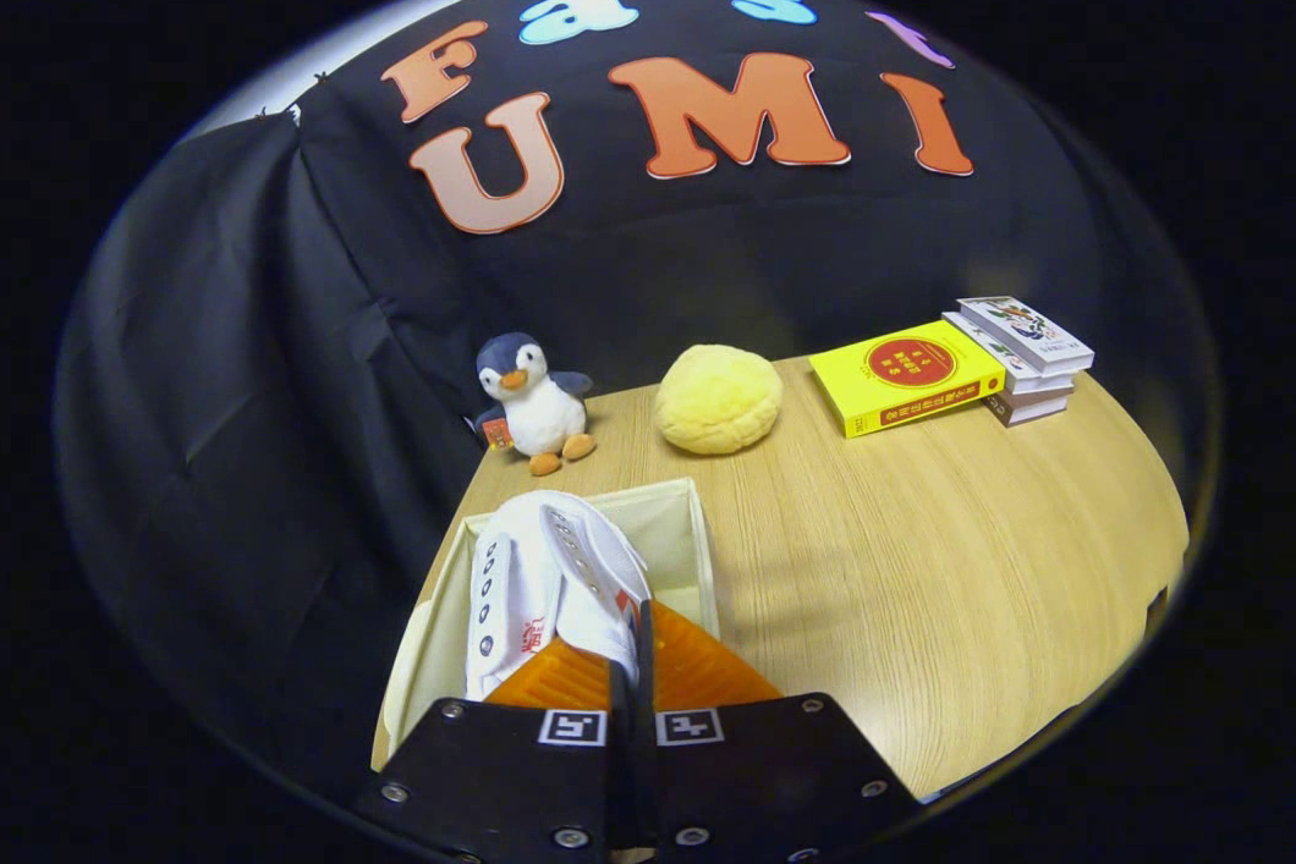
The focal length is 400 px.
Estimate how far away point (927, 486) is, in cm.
36.9
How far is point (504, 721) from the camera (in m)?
0.063
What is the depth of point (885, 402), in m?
0.439
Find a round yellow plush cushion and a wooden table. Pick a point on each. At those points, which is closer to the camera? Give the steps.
Round yellow plush cushion: at (718, 397), depth ~ 46.6 cm
Wooden table: at (934, 572), depth ~ 29.2 cm
Comparison: 29.2 < 46.6
Closer to the camera: wooden table
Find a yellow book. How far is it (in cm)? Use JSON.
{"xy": [905, 375], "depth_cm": 45.7}
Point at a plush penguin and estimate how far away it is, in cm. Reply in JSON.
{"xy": [536, 400], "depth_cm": 55.4}
